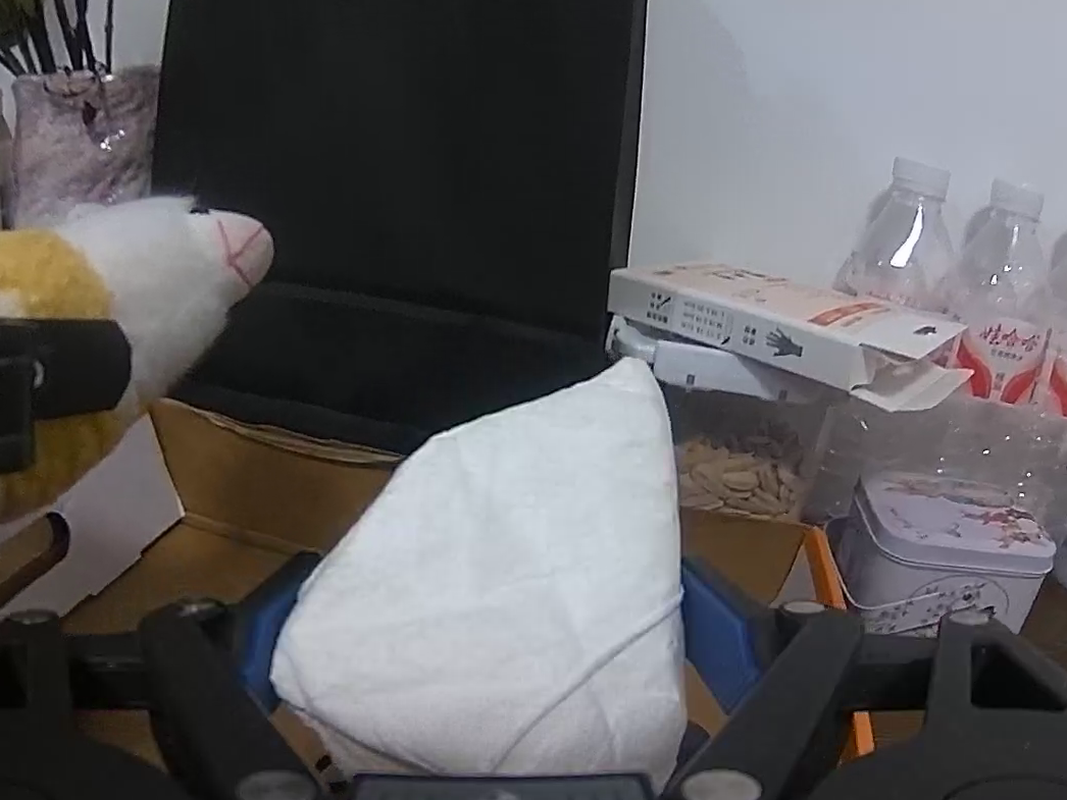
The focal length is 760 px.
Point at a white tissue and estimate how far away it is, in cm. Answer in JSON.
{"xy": [497, 623], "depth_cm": 11.0}
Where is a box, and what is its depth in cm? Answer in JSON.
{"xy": [876, 351], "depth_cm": 28.1}
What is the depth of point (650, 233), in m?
0.431
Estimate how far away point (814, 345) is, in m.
0.292
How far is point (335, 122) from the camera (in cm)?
33.9
